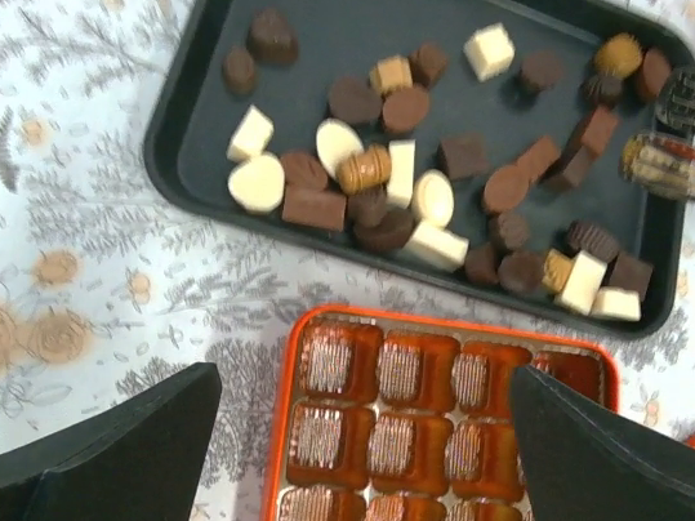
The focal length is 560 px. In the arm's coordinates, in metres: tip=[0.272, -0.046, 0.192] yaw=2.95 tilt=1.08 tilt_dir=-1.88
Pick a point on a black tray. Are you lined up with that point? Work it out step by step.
Black tray: at (360, 23)
Going straight down, the gripper lands at: (305, 390)
Error right in the picture ≈ 0.032 m
Error up in the picture ≈ 0.245 m
Picture right, in the arm's axes = (cos(yaw), sin(yaw)) = (cos(2.95), sin(2.95)) = (-0.982, 0.190)
Picture up, in the arm's axes = (-sin(yaw), cos(yaw)) = (-0.190, -0.982)
Move = error right × picture right + error up × picture up = 0.032 × (-0.982, 0.190) + 0.245 × (-0.190, -0.982) = (-0.078, -0.235) m
Target = tip + move = (0.272, -0.046) + (-0.078, -0.235) = (0.194, -0.281) m
Distance to move = √((-0.078)² + (-0.235)²) = 0.248 m
Lined up (within 0.02 m)? 0.248 ≥ 0.02, so no
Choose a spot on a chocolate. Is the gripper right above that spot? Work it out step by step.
Chocolate: at (352, 98)
Going straight down, the gripper lands at: (305, 390)
Error right in the picture ≈ 0.025 m
Error up in the picture ≈ 0.179 m
Picture right, in the arm's axes = (cos(yaw), sin(yaw)) = (cos(2.95), sin(2.95)) = (-0.982, 0.190)
Picture up, in the arm's axes = (-sin(yaw), cos(yaw)) = (-0.190, -0.982)
Move = error right × picture right + error up × picture up = 0.025 × (-0.982, 0.190) + 0.179 × (-0.190, -0.982) = (-0.059, -0.171) m
Target = tip + move = (0.272, -0.046) + (-0.059, -0.171) = (0.213, -0.217) m
Distance to move = √((-0.059)² + (-0.171)²) = 0.181 m
Lined up (within 0.02 m)? 0.181 ≥ 0.02, so no
